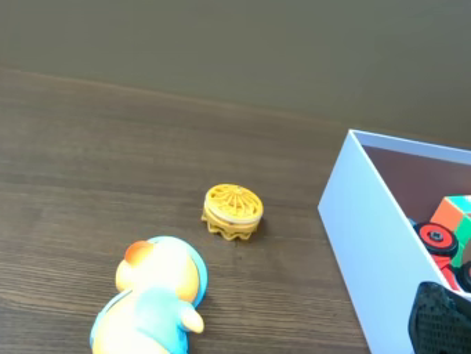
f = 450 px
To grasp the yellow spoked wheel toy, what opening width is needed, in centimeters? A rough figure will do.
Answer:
5 cm
